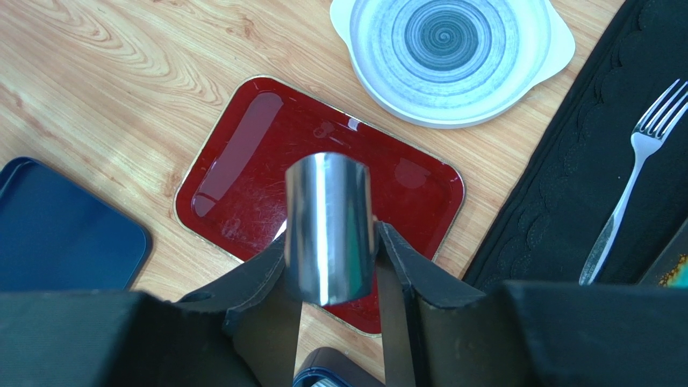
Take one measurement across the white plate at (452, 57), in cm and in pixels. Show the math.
True span ≈ 18.9 cm
Edges: (352, 64), (566, 64)
Span in the image = 566 - 352 = 214 px
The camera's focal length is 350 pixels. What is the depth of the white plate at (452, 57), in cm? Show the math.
Distance = focal length * true span / span in the image = 350 * 18.9 / 214 = 30.9 cm
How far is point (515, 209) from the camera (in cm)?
30.8
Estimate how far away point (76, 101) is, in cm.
37.6
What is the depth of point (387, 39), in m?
0.340
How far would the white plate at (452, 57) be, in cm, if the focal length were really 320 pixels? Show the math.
Distance = focal length * true span / span in the image = 320 * 18.9 / 214 = 28.3 cm
